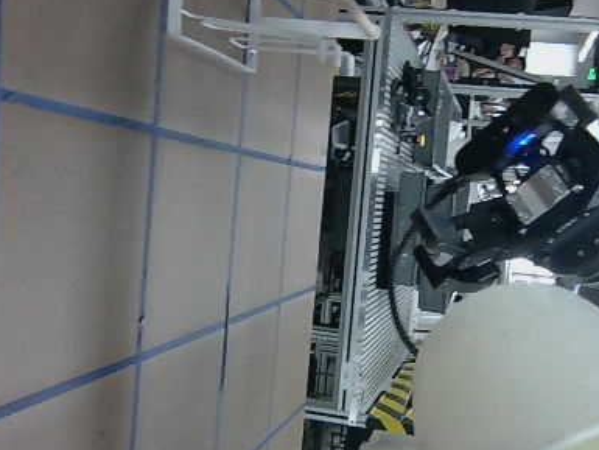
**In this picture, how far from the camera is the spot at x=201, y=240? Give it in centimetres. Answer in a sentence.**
Looking through the camera, the spot at x=201, y=240 is about 74.1 centimetres away.

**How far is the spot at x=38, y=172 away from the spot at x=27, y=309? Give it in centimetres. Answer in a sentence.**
The Euclidean distance from the spot at x=38, y=172 to the spot at x=27, y=309 measures 9.5 centimetres.

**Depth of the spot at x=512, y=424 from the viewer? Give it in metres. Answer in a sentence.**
The camera is separated from the spot at x=512, y=424 by 0.127 metres.

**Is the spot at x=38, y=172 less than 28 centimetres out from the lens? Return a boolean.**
False

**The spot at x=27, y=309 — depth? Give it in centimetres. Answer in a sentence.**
Seen from the camera, the spot at x=27, y=309 lies at a depth of 52.1 centimetres.

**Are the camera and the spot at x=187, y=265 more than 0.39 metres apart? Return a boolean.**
True

